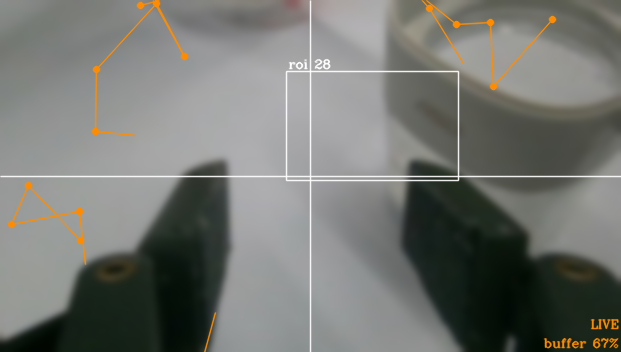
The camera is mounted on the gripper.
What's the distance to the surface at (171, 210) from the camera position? ~78 mm
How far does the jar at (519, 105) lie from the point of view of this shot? ~109 mm
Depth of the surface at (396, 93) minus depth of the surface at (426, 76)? ~20 mm
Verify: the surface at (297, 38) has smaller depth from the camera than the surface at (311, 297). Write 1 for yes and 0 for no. 0
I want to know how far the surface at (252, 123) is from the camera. ~255 mm
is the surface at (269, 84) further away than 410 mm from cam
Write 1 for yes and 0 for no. 0
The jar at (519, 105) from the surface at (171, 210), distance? ~87 mm
